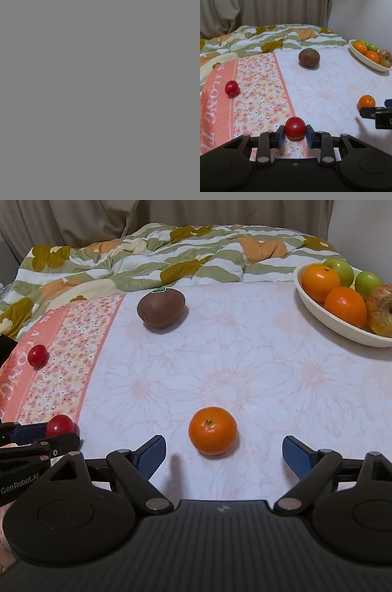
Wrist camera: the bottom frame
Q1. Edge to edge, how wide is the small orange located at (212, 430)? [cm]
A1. 3.7cm

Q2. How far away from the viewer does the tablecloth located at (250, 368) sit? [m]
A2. 0.229m

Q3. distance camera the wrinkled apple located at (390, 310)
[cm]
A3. 20.8cm

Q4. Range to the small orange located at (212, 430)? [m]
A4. 0.161m

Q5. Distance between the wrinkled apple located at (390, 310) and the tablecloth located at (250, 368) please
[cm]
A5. 19.4cm

